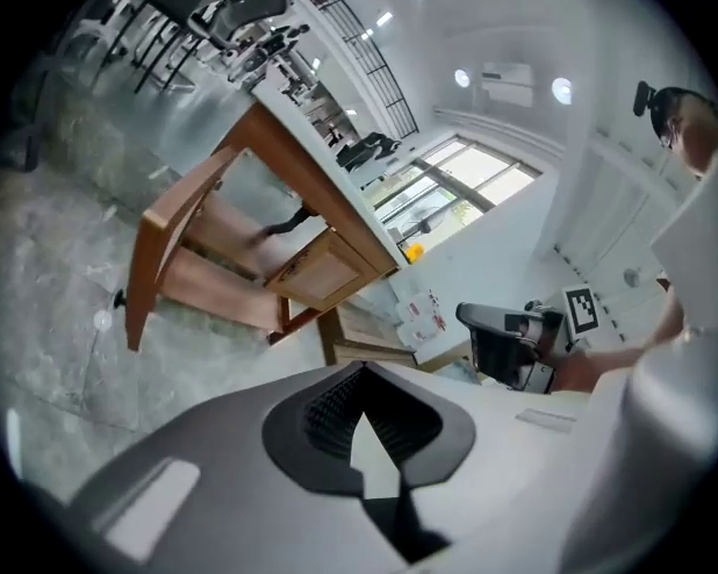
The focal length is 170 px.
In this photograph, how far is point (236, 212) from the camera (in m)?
0.46

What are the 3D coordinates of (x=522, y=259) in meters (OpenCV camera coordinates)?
(2.572, -0.407, 2.149)

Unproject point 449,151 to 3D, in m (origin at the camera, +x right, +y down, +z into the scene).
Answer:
(2.712, -4.059, 4.099)

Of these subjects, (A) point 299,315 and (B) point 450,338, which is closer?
(A) point 299,315

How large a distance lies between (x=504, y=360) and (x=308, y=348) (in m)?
1.05

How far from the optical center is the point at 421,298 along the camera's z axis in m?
2.22

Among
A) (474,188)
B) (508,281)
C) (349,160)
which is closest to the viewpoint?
(349,160)

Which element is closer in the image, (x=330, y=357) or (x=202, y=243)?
(x=202, y=243)

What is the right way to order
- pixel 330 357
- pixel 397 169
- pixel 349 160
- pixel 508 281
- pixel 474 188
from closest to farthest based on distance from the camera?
pixel 349 160, pixel 330 357, pixel 508 281, pixel 474 188, pixel 397 169

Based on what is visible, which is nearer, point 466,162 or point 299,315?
point 299,315

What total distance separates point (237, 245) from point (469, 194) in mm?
4515

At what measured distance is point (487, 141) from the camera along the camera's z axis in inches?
131.26

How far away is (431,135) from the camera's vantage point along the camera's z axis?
425.2 centimetres

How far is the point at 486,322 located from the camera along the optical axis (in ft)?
0.60

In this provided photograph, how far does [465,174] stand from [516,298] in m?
3.40

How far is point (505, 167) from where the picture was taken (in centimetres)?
296.1

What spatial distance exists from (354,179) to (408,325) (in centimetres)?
184.9

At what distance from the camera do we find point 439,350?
246.6 cm

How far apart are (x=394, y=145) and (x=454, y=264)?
6.944 feet

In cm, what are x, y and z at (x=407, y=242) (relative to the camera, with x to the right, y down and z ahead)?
(101.4, -94.0, 354.4)

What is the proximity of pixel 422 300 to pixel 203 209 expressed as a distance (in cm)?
226.3

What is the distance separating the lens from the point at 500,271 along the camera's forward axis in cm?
231.3

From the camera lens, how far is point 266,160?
0.24 m
